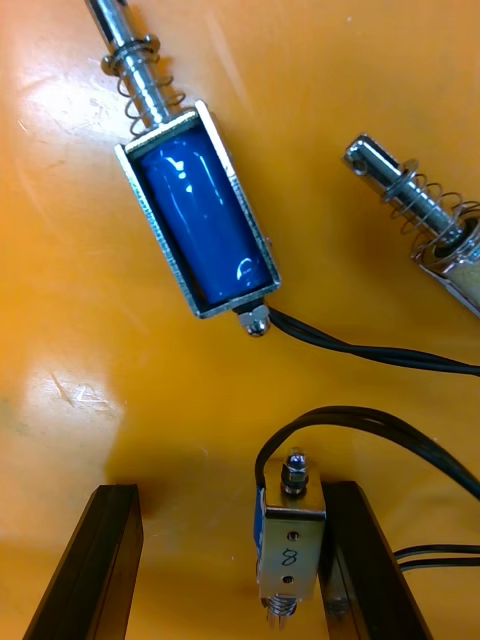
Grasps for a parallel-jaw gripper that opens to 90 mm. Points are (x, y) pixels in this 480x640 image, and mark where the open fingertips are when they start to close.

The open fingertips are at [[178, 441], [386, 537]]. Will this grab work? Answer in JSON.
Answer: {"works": true}

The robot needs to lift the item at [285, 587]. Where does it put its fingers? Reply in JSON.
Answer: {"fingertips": [[211, 525], [369, 522]]}

